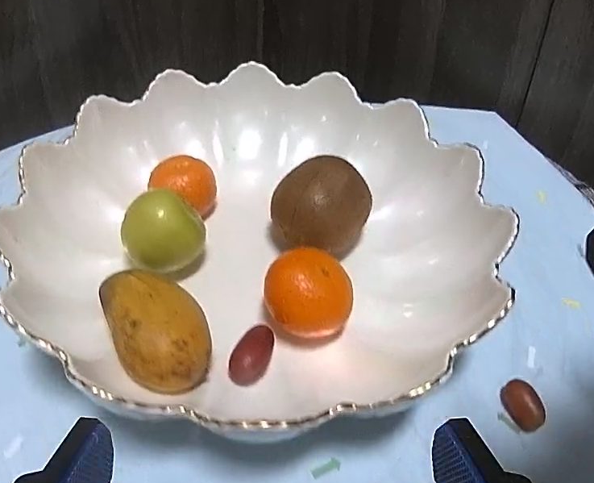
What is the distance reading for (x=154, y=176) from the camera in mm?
300

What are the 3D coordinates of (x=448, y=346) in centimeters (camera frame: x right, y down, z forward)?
(6.8, 4.5, 21.0)

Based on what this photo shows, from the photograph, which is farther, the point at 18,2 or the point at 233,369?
the point at 18,2

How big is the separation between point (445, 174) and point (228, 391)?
0.620 ft

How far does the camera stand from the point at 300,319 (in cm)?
23.8

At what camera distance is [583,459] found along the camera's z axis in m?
0.214

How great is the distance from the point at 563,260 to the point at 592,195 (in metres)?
0.116

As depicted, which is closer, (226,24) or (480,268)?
(480,268)

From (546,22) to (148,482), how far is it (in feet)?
1.657

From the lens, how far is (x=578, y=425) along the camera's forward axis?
229 mm

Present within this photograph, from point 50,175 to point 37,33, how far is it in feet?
0.852

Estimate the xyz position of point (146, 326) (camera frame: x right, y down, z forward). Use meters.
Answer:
(-0.066, 0.037, 0.208)

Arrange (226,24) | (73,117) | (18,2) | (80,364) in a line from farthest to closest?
(226,24) > (73,117) > (18,2) > (80,364)

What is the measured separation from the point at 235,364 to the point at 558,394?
181 millimetres

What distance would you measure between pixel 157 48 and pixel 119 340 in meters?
0.460

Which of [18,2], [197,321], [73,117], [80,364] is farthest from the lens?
[73,117]

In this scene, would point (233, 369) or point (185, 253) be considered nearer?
point (233, 369)

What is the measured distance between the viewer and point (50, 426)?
212mm

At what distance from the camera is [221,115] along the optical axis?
1.161 feet

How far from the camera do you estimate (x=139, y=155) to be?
12.86 inches

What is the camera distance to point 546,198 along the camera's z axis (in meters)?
0.374

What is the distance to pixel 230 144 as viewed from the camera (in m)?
0.356

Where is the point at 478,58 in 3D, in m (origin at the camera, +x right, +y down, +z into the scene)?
(0.197, -0.201, 0.487)
